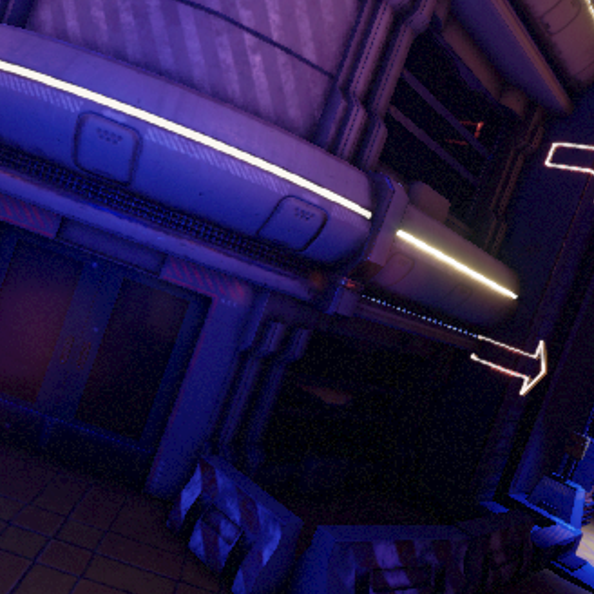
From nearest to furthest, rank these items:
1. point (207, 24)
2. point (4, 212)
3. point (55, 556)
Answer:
point (55, 556) < point (207, 24) < point (4, 212)

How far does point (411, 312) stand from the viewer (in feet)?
29.7

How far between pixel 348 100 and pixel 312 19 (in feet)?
3.38

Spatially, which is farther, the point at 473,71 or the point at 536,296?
the point at 536,296

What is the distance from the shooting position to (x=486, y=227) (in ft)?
35.4

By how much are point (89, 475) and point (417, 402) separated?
6.20 metres

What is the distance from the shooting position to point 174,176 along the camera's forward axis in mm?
5716

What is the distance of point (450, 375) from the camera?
1112 cm

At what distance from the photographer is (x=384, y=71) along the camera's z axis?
24.6 feet

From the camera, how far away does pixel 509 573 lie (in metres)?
8.81

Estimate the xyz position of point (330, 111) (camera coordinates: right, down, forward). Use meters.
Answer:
(0.40, -2.28, 7.05)

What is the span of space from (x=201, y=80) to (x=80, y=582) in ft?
17.2

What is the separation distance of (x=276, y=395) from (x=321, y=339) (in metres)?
1.44

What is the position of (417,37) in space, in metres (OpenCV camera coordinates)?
(1.74, -3.79, 8.40)

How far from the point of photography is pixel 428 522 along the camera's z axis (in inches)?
400

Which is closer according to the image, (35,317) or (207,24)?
(207,24)

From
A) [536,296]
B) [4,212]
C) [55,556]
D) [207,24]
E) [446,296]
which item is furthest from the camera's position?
[536,296]

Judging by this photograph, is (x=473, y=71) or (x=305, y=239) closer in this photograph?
(x=305, y=239)

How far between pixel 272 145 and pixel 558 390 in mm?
10989

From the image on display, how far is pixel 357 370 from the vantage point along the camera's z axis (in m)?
9.91

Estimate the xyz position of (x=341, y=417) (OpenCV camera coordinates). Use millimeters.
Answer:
(735, 2025, 9859)

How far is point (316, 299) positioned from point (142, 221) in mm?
2288

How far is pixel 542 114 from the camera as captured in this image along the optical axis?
10825 mm
